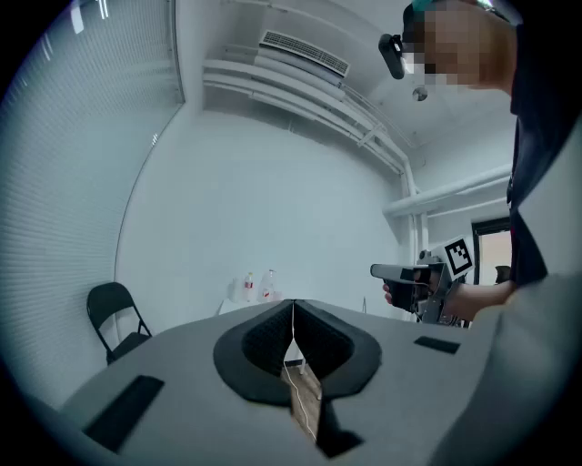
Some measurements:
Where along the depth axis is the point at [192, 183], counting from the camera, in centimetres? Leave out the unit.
105.1
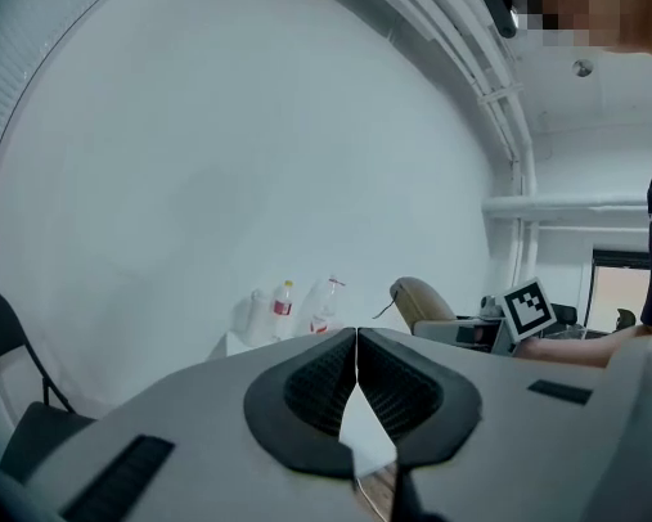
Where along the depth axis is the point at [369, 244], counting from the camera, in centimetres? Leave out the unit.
96.4
